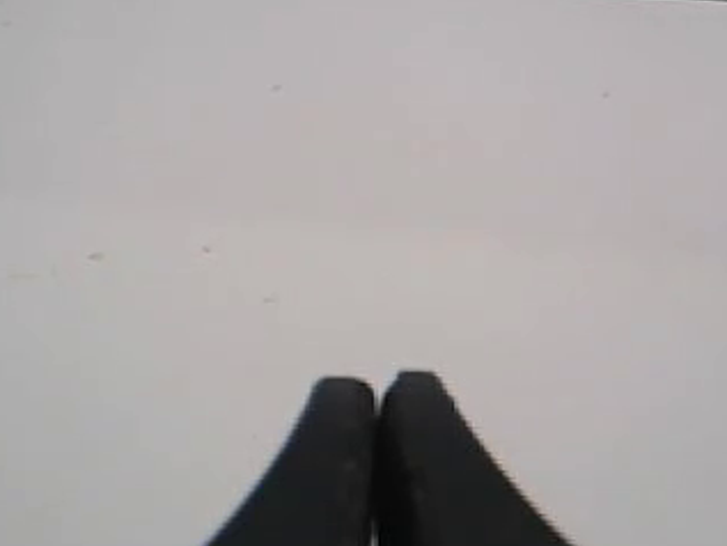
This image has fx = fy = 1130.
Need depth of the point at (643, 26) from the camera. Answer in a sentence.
It's roughly 24.9 in from the lens.

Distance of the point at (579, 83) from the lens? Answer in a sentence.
Its depth is about 22.5 in.

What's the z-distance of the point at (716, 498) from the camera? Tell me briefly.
13.9 in.

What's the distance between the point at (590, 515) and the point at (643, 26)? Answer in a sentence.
I'd say 14.4 in.

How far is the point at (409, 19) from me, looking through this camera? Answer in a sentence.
The point at (409, 19) sits about 24.8 in away.

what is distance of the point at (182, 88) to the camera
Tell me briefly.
21.8 in or so.

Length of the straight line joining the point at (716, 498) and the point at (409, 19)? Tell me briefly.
About 14.1 in, straight-line.

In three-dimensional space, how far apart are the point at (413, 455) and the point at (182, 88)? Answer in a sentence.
It's about 18.8 in.

